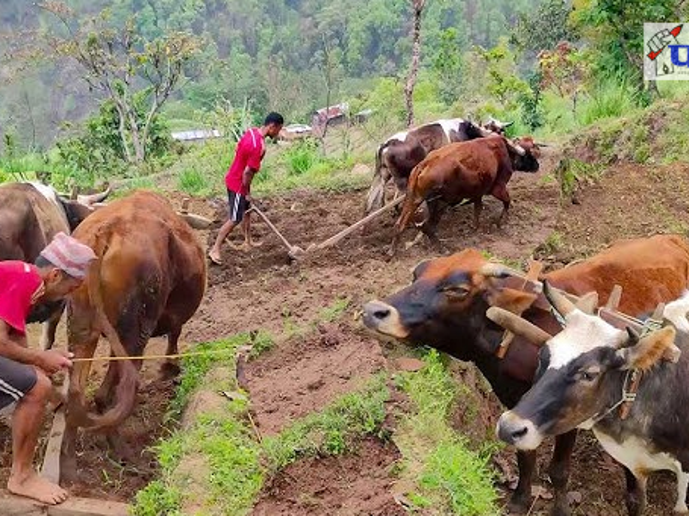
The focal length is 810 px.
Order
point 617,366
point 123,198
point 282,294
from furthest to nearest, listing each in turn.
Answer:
point 282,294 → point 123,198 → point 617,366

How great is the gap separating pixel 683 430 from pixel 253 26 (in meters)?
63.8

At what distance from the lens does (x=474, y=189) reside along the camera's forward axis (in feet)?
32.5

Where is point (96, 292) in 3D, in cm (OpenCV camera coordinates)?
(-168, 24, 546)

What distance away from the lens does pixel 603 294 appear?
5.72 metres

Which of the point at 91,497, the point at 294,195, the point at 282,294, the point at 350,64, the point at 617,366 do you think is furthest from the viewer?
the point at 350,64

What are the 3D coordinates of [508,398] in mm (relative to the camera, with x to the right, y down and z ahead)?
(1068, 920, 5325)

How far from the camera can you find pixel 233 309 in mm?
8376

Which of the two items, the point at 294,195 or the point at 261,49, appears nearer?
the point at 294,195

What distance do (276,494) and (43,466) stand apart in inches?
61.7

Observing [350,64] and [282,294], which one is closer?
[282,294]

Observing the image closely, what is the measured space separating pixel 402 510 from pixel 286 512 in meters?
0.70

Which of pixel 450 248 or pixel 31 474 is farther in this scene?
pixel 450 248

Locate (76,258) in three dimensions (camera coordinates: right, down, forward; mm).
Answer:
(-1560, 0, 4690)

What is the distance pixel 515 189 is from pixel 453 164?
2.66 m

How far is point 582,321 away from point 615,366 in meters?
0.28

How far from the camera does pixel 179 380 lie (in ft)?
22.2

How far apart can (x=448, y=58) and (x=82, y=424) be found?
25.3 meters

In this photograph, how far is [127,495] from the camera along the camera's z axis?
543 cm

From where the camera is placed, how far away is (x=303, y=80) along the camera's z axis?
42338 mm

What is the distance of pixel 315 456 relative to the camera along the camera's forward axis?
510 cm

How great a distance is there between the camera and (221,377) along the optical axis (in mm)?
6332

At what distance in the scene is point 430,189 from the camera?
956 cm
